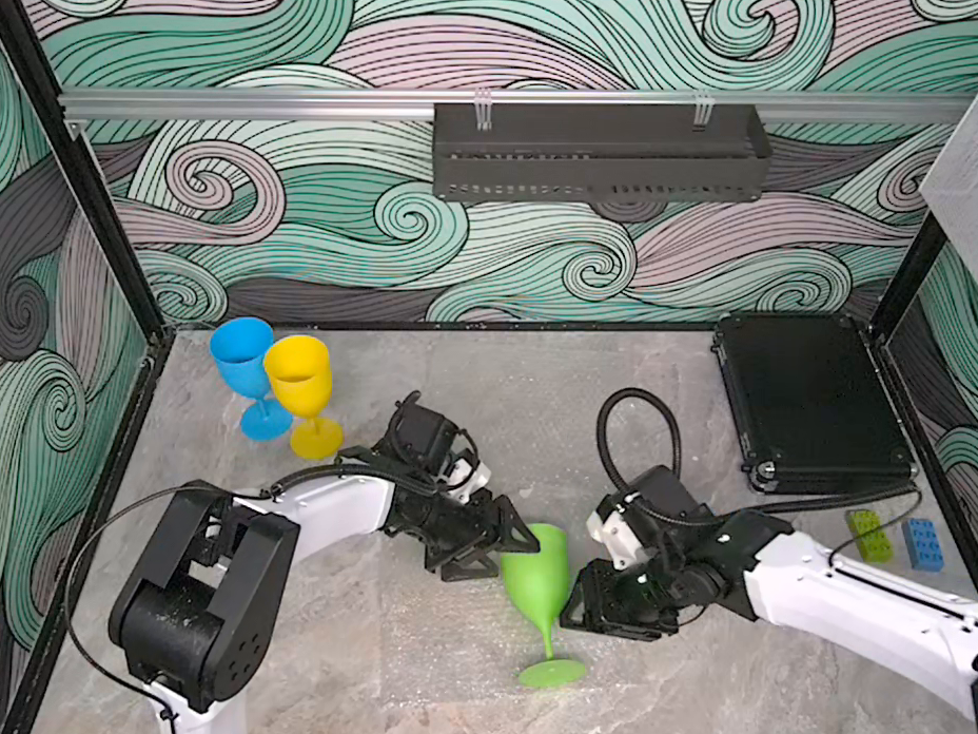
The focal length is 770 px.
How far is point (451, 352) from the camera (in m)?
1.20
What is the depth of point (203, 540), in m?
0.56
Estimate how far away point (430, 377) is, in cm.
116.4
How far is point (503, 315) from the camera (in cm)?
126.6
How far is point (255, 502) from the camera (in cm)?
55.4
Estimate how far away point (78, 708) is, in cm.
85.1
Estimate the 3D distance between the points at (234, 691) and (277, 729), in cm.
36.2
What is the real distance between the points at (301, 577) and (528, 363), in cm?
47.0
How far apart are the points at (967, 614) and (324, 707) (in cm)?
64.8
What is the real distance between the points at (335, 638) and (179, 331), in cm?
61.6
